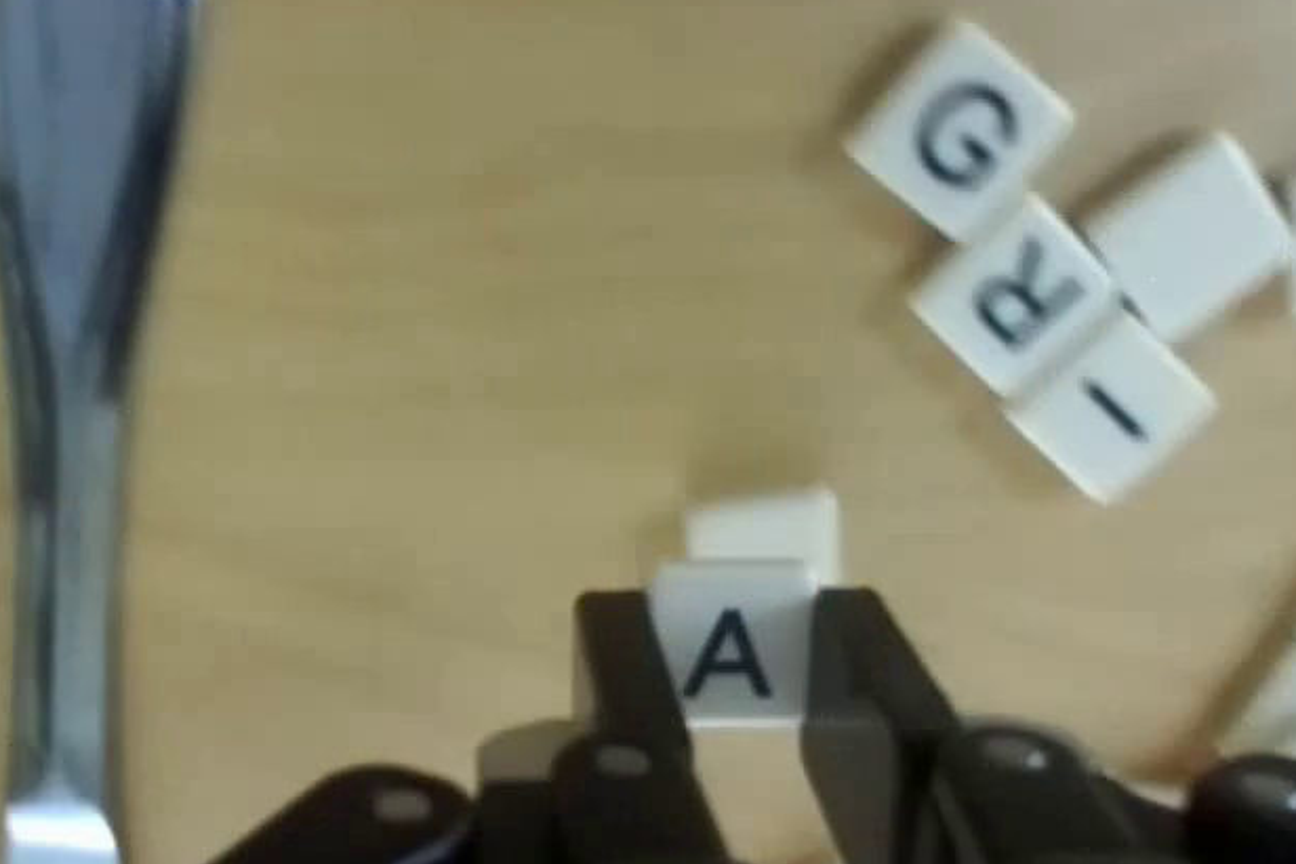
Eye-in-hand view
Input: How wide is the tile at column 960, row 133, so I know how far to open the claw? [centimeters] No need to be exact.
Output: 2 centimeters
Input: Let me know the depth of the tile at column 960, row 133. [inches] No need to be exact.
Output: 7 inches
